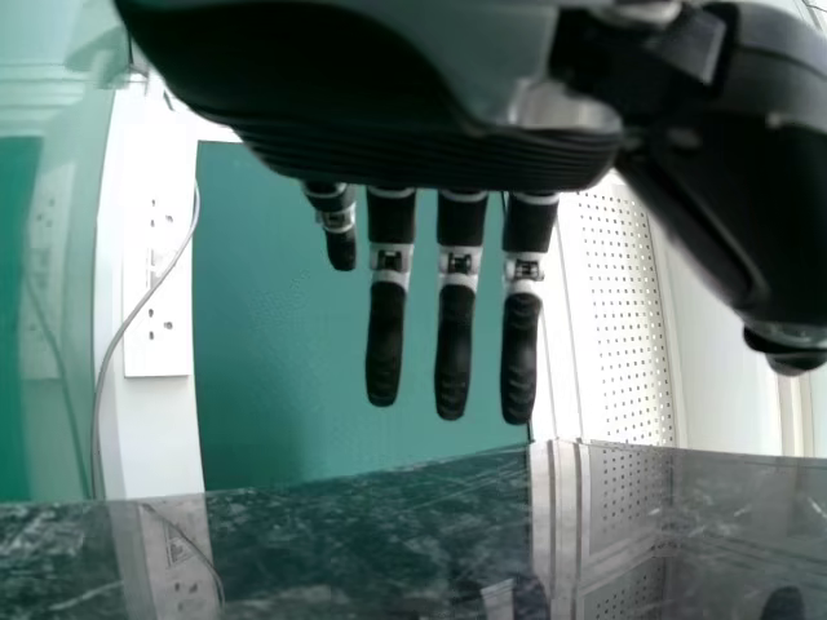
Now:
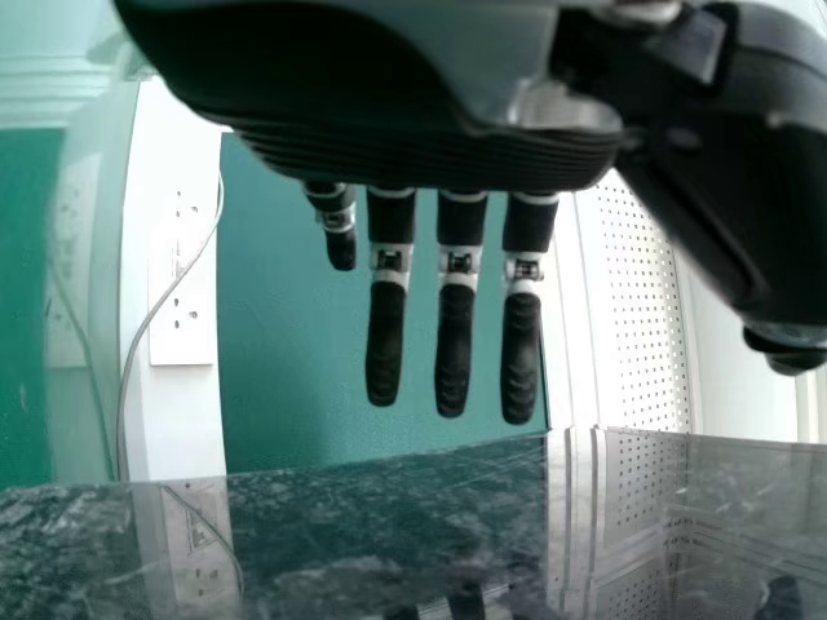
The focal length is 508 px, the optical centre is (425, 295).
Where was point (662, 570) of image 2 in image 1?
[626, 606]
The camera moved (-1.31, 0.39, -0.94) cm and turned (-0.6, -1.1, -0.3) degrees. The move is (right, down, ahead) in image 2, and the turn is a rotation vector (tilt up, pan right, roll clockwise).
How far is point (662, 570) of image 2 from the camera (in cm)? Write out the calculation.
Same point in image 1: (626, 606)
Lens distortion: too large to triangulate
Depth ≈ 13.1 cm
